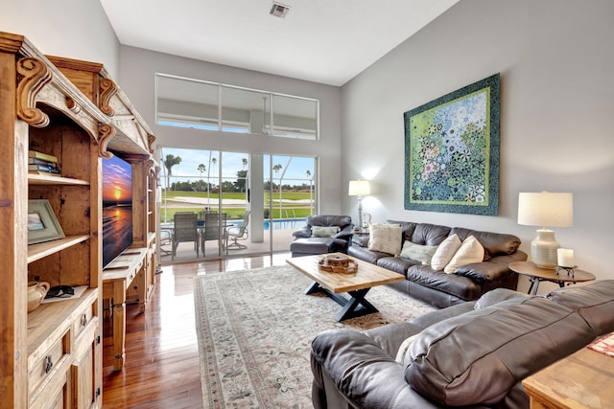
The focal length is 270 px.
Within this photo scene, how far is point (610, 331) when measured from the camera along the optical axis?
3.15 ft

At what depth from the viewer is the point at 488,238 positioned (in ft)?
10.1

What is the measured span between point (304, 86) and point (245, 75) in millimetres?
1381

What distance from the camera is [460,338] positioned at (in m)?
0.78

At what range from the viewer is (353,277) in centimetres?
273

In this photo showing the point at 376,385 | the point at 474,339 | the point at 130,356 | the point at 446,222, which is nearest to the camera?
the point at 474,339

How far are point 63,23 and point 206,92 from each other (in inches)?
115

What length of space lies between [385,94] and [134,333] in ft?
17.2

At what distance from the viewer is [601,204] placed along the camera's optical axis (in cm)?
239

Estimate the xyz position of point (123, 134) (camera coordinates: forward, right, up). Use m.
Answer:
(2.04, -1.41, 0.54)

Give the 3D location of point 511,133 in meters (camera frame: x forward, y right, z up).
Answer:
(3.09, 2.38, 0.83)

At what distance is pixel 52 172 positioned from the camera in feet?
4.42

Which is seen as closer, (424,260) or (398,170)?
(424,260)

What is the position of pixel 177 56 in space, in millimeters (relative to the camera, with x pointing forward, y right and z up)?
(5070, -2485, 2842)

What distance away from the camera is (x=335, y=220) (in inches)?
219

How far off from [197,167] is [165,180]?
2.08ft

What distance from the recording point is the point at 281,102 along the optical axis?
239 inches

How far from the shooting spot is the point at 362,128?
19.0 ft

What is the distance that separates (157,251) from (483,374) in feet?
17.4

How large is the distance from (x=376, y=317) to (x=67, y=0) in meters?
4.46

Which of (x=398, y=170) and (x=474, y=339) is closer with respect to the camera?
(x=474, y=339)

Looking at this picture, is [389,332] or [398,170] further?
[398,170]

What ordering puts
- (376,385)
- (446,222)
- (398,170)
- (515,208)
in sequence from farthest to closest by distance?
1. (398,170)
2. (446,222)
3. (515,208)
4. (376,385)
